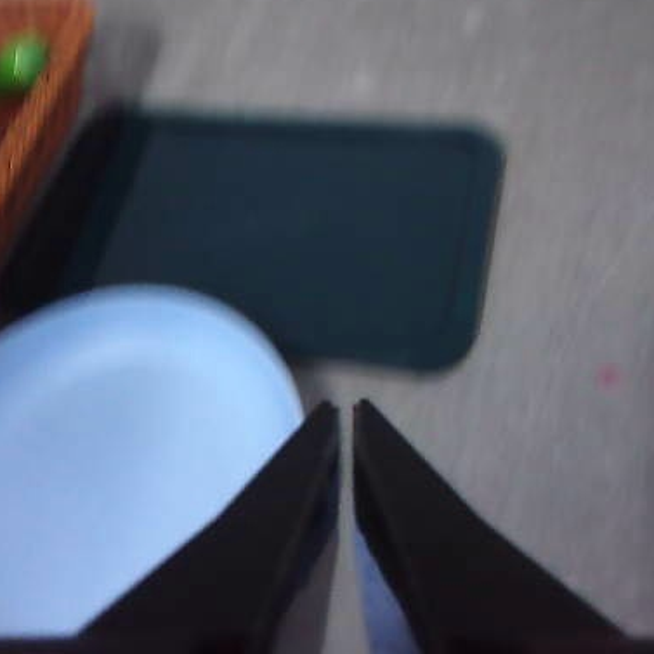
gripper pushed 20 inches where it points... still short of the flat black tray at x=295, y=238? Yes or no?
no
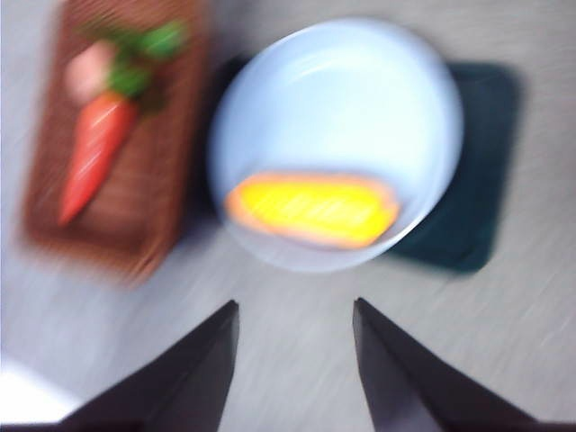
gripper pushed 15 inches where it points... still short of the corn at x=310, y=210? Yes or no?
no
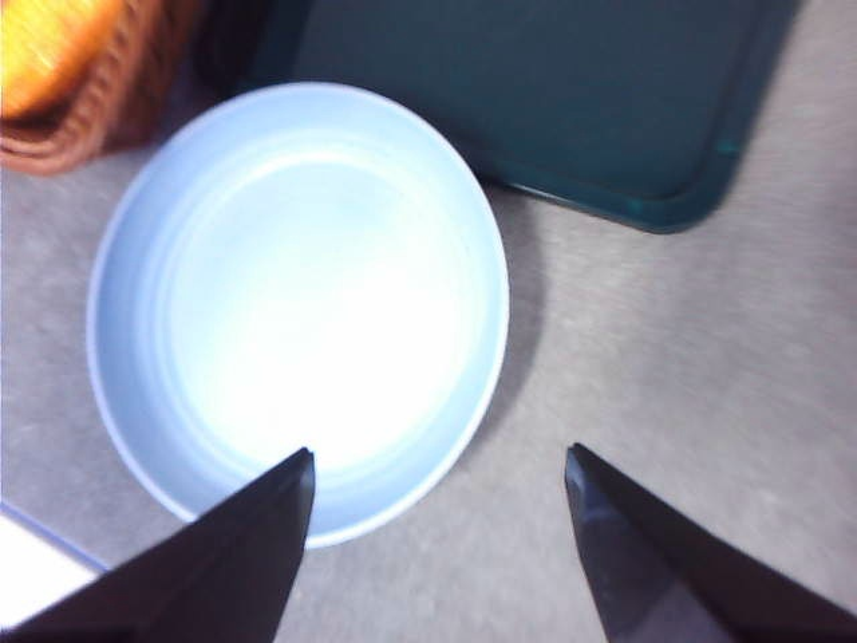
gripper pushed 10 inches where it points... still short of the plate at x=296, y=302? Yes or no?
no
